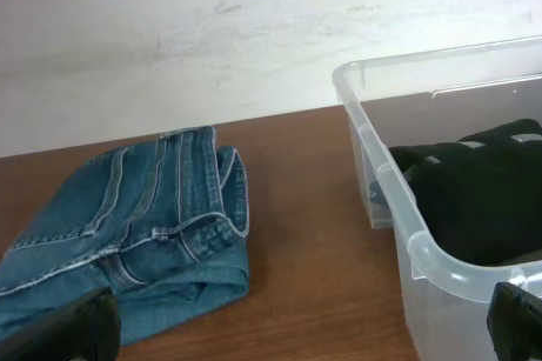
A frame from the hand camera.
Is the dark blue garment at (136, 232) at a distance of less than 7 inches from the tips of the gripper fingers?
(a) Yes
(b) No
b
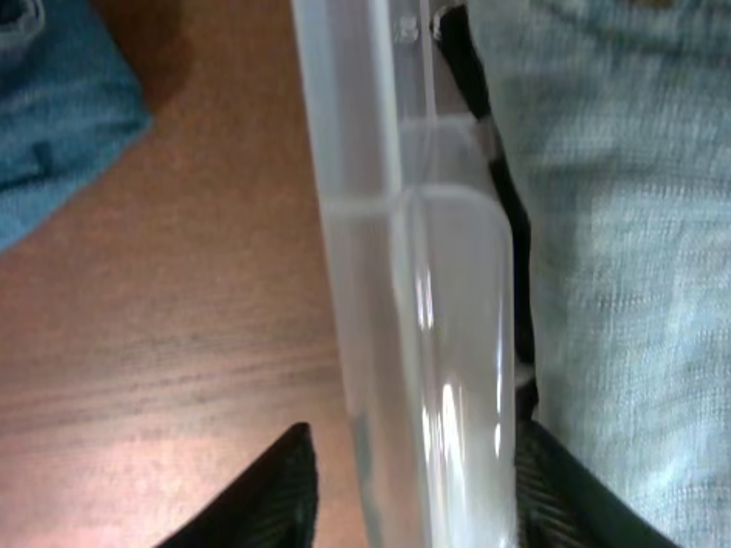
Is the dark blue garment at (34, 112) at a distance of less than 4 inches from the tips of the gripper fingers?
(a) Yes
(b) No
b
